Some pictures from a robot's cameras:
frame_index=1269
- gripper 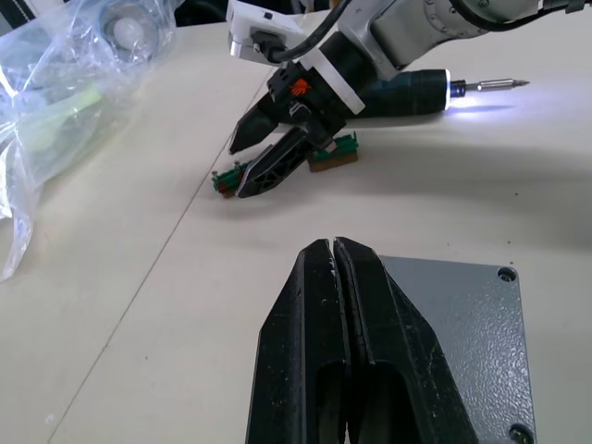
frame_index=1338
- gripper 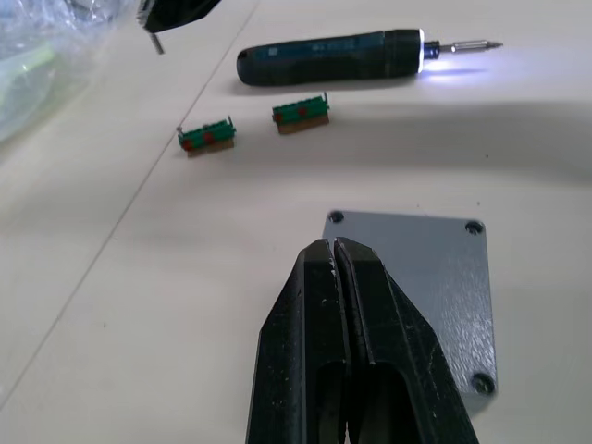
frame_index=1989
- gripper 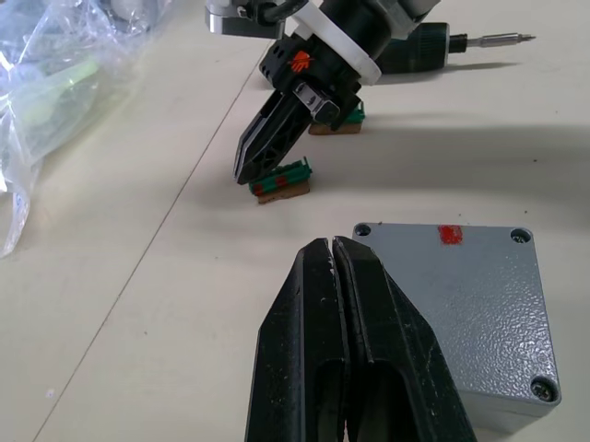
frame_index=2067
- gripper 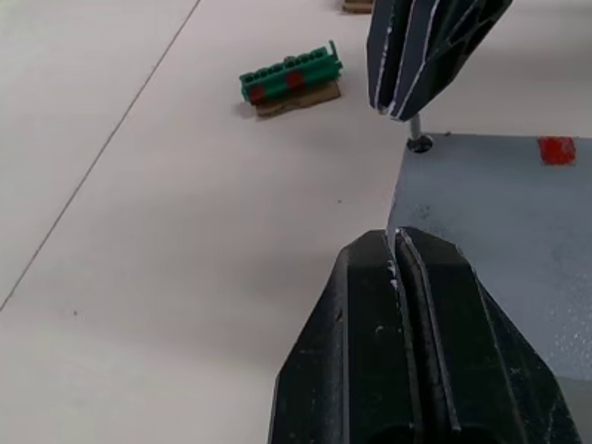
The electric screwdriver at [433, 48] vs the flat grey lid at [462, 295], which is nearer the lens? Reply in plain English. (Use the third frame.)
It's the flat grey lid.
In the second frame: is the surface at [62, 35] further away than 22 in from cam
Nope
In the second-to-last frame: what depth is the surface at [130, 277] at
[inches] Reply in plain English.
Around 10.5 in.
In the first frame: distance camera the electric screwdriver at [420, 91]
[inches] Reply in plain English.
Depth: 12.6 in.
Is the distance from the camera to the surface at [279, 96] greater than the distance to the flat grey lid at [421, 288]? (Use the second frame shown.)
Yep
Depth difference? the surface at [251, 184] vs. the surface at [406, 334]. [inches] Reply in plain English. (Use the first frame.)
It's 8.8 in deeper.
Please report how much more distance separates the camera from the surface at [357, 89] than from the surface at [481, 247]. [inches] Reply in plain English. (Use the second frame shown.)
The surface at [357, 89] sits 6.8 in further back.
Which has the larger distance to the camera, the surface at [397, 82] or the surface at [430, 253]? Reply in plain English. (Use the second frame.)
The surface at [397, 82], by depth.
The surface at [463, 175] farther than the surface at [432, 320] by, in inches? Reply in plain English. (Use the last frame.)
Approximately 3.4 in.
